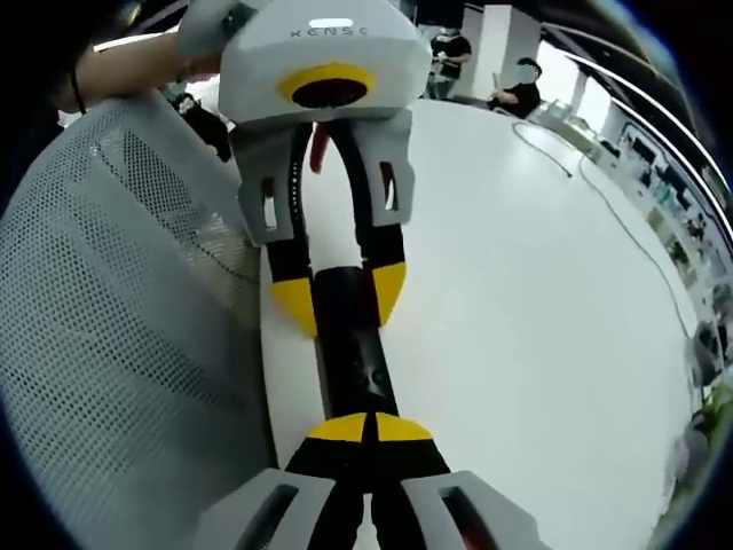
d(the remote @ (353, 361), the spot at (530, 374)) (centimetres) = 13.8
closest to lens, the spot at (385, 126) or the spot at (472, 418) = spot at (385, 126)
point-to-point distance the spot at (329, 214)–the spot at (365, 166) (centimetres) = 13.0
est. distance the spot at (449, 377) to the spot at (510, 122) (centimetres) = 90.4
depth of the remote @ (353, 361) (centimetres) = 14.1
